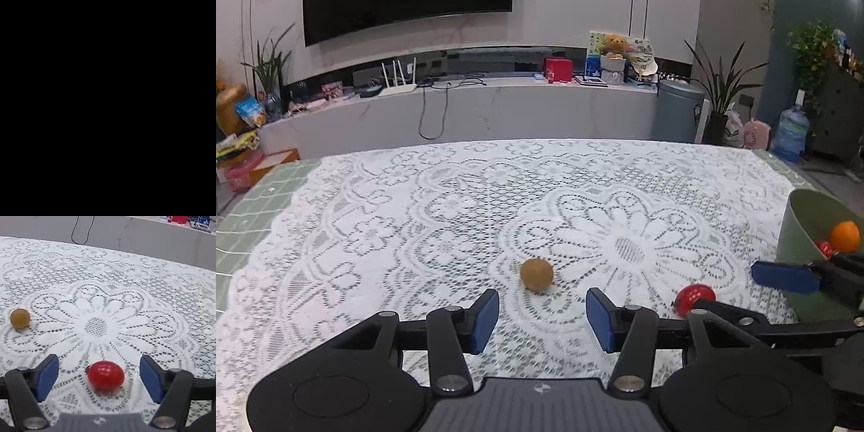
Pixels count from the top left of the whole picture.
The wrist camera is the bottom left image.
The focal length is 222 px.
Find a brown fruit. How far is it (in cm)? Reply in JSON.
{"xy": [20, 318], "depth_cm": 26.3}
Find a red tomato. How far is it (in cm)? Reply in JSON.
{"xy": [106, 375], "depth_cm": 19.6}
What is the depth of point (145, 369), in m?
0.13
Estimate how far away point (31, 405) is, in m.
0.07
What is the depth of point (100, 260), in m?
0.47
